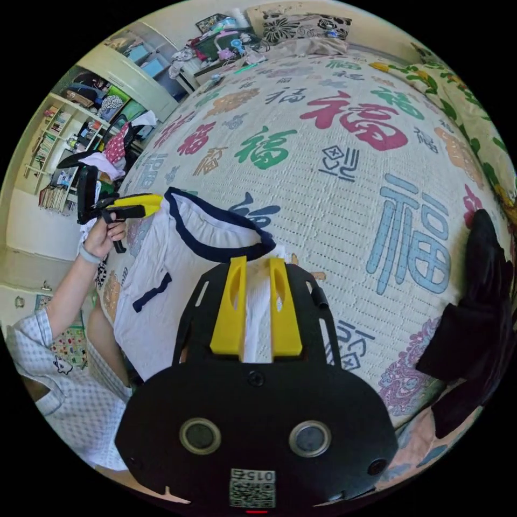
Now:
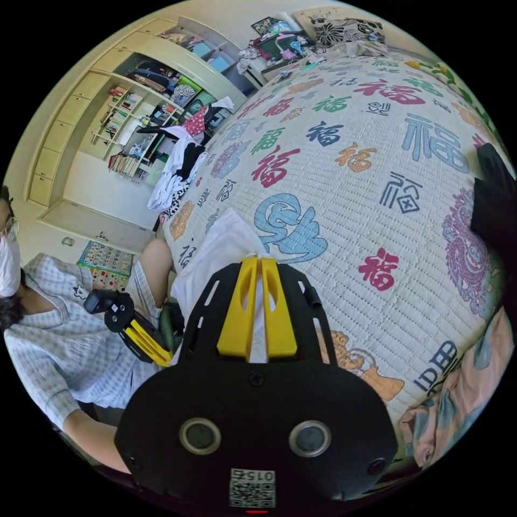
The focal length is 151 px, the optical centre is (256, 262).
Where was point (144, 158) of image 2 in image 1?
[71, 187]
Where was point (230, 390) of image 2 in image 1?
on the gripper
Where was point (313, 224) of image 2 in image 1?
hidden
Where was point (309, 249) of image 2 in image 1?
hidden
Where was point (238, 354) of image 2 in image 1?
on the gripper
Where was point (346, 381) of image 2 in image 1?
on the gripper
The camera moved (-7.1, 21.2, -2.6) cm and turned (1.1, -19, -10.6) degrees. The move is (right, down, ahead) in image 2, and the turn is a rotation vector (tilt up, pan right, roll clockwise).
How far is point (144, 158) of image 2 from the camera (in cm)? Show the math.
Match in image 1: (71, 187)
Lens distortion: too large to triangulate
Depth ≈ 141.4 cm
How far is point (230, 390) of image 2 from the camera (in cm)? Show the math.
Match in image 1: it moves with the camera, so can't triangulate
Depth ≈ 4.1 cm
